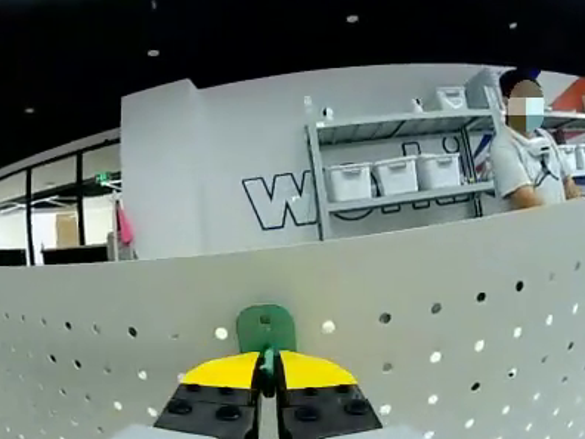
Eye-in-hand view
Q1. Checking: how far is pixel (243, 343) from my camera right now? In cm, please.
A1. 12.9 centimeters

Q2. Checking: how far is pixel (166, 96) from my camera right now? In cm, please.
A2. 264.7 centimeters

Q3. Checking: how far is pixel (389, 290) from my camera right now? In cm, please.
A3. 13.5 centimeters

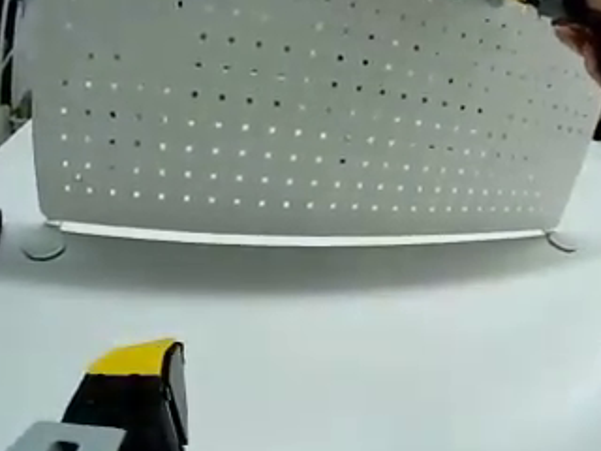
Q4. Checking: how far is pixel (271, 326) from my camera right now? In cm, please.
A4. 33.0 centimeters

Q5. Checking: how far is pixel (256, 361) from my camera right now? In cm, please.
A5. 29.4 centimeters

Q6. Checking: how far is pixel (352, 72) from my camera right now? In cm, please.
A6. 35.6 centimeters

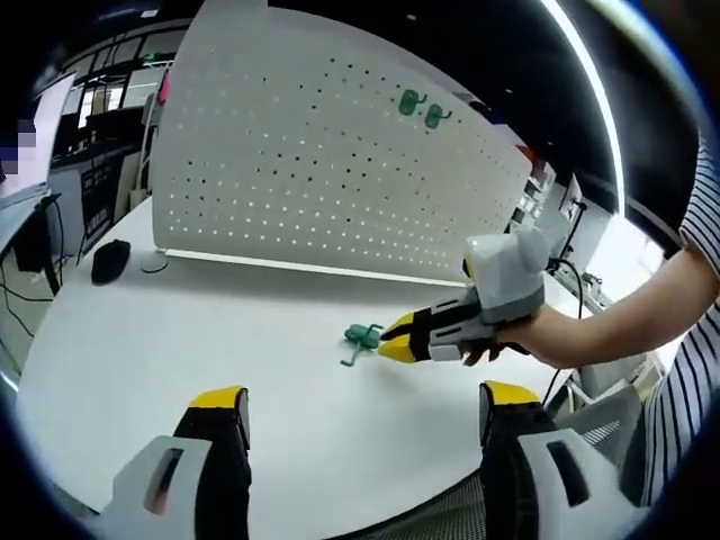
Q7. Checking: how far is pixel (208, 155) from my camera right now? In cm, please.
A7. 24.4 centimeters

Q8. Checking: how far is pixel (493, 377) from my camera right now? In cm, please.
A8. 31.7 centimeters

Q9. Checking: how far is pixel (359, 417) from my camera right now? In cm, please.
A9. 20.8 centimeters

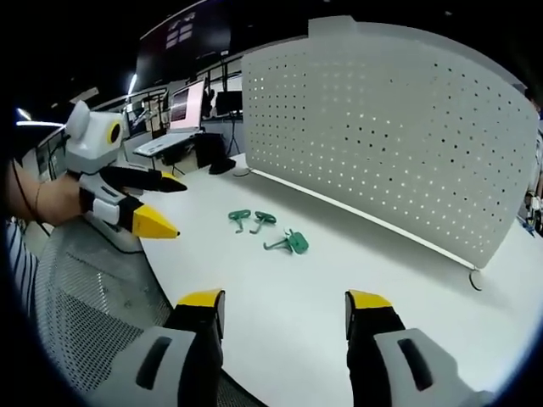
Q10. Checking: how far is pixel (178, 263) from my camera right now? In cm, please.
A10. 25.5 centimeters

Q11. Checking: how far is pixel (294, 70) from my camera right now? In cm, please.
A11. 30.5 centimeters

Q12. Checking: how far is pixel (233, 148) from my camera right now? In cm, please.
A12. 248.7 centimeters

